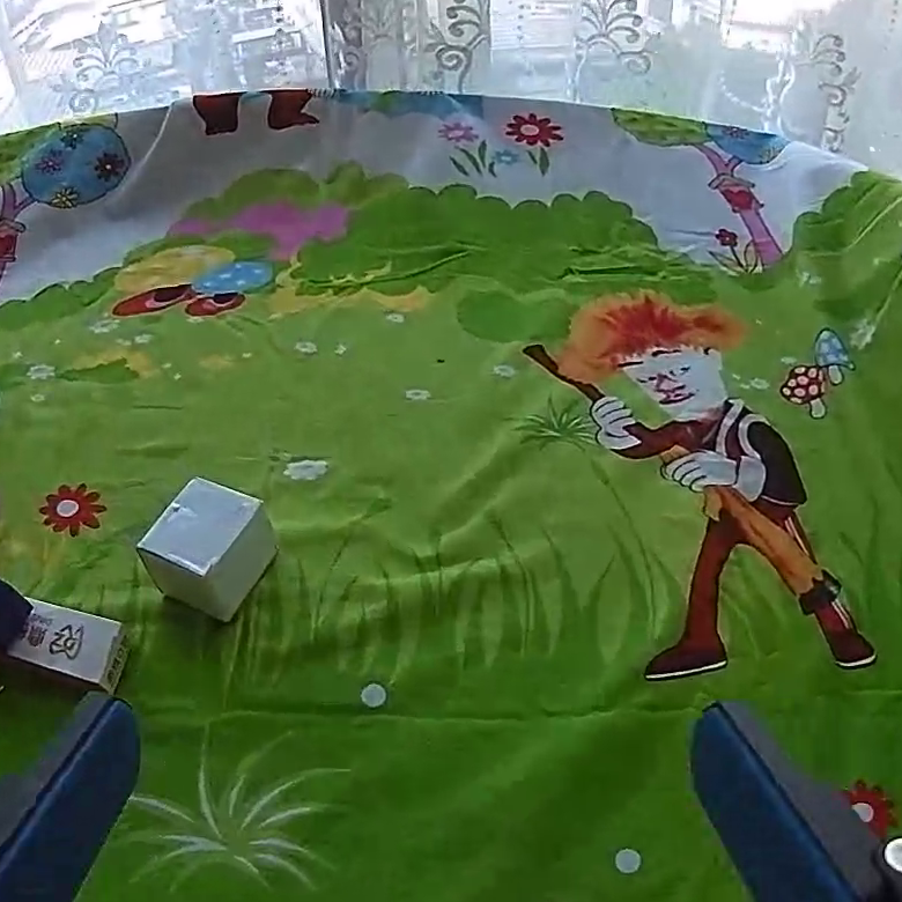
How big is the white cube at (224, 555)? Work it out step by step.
True size ≈ 5.2 cm
Opposite edges: (161, 512), (259, 580)
Apparent size = sqrt((259 - 161)^2 + (580 - 512)^2) = 119 px
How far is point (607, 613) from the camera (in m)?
0.301
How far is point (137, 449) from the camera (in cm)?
37.0
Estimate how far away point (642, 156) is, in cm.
49.5
